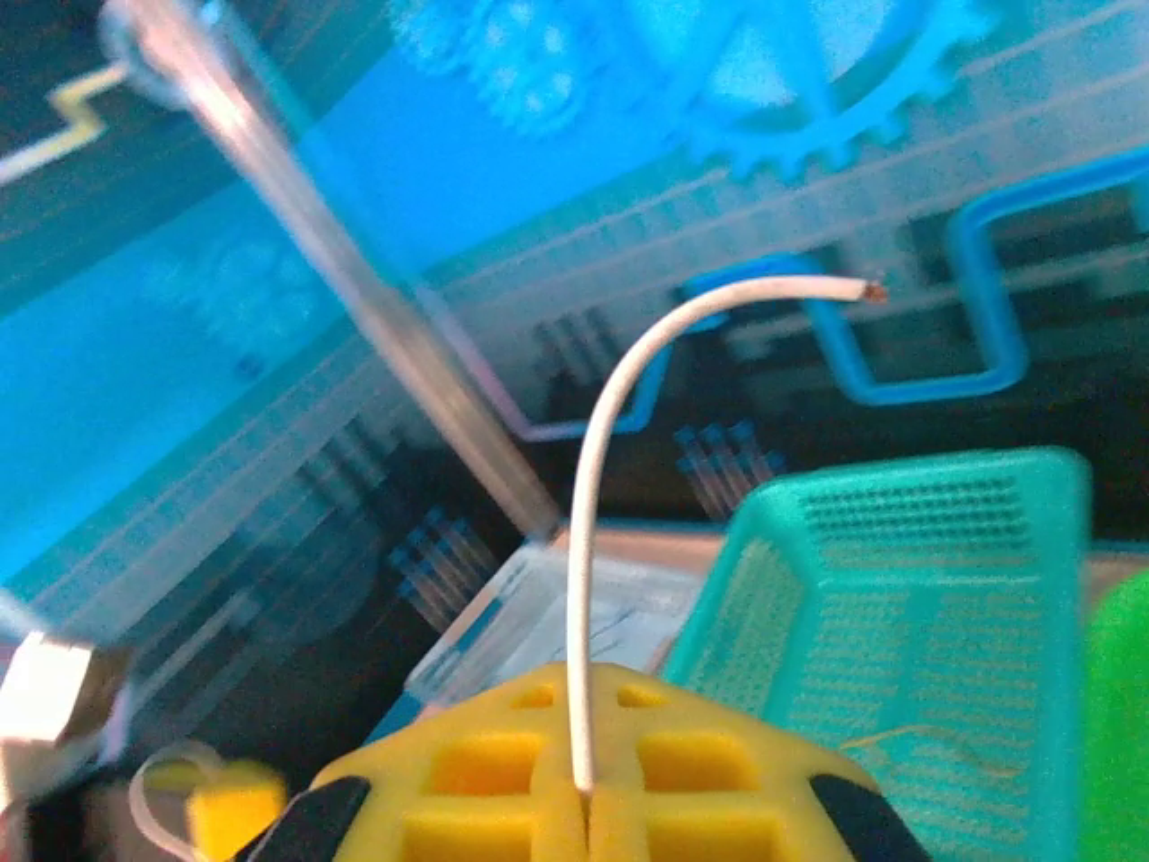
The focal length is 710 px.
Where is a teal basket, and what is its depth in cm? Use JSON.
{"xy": [894, 600], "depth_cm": 59.2}
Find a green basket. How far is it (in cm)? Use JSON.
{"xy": [1115, 830], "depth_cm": 33.5}
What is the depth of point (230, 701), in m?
0.774
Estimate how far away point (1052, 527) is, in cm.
49.9
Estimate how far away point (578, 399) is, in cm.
83.2
